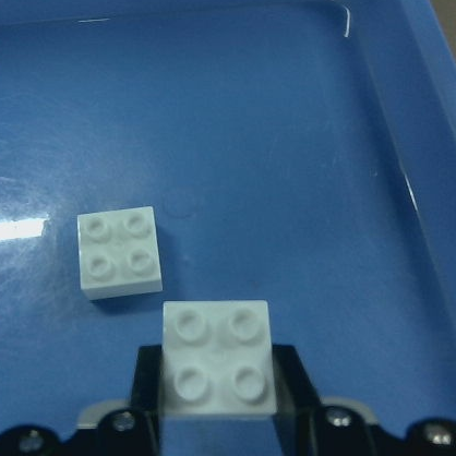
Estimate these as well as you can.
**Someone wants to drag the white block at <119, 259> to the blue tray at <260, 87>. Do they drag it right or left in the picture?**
Right.

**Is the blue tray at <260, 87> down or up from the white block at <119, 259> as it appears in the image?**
Up.

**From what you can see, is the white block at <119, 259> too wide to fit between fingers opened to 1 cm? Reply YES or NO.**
YES.

